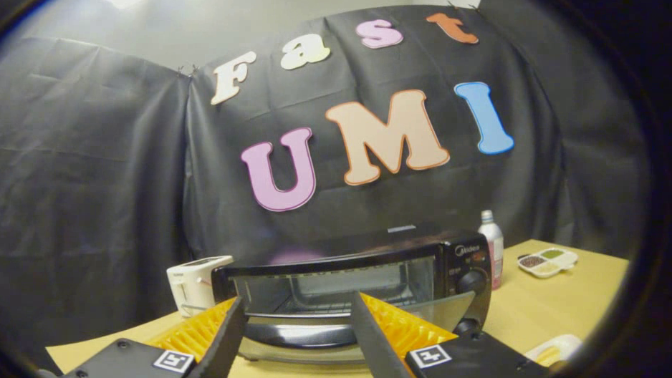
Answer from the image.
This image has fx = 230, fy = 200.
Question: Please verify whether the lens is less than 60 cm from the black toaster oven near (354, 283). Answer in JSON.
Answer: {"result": true}

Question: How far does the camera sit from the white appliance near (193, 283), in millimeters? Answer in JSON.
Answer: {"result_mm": 434}

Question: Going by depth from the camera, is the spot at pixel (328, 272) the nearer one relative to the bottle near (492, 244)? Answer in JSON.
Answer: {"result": true}

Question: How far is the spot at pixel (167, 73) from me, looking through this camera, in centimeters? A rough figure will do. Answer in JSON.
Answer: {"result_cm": 89}

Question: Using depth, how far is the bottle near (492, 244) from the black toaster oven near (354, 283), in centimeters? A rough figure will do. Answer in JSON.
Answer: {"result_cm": 32}

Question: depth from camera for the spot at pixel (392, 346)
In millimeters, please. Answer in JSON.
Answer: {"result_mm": 77}

